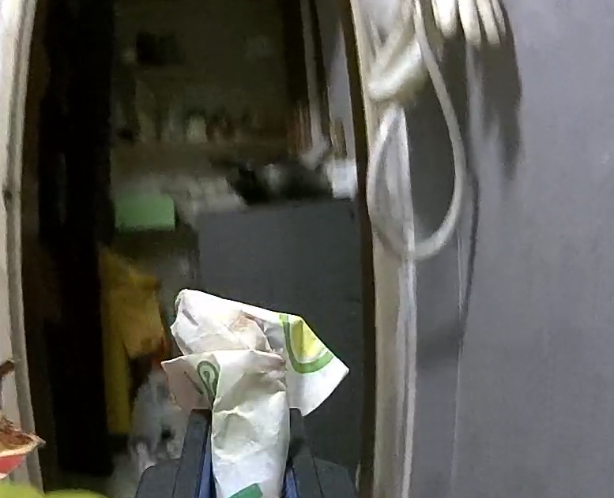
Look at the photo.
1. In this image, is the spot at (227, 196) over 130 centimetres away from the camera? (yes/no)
yes
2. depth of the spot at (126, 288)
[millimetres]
Roughly 1656 millimetres from the viewpoint.
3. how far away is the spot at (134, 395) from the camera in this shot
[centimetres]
164.4 centimetres, roughly.
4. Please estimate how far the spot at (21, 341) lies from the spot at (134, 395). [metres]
About 0.954 metres.
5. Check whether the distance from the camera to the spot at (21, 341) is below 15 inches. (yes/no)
no
